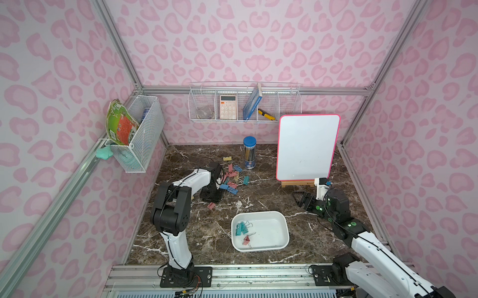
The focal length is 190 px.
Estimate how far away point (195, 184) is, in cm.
60.2
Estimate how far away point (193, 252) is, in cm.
81.3
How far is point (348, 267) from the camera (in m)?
0.628
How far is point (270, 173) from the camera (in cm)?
107.5
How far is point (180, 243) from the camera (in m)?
0.574
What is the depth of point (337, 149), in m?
1.199
